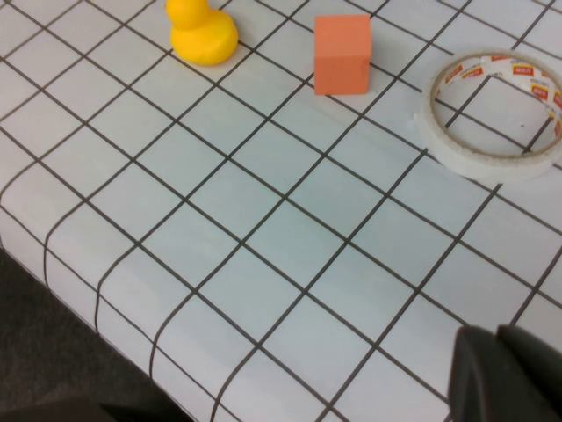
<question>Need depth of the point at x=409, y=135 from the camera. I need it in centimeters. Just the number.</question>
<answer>34.4</answer>
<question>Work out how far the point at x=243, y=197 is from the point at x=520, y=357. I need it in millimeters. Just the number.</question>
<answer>245</answer>
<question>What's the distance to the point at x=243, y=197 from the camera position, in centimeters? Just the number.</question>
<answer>32.9</answer>
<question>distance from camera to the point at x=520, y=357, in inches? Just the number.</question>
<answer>3.8</answer>
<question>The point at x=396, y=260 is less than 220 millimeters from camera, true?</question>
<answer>no</answer>
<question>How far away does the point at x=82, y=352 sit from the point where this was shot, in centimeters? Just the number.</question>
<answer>98.7</answer>
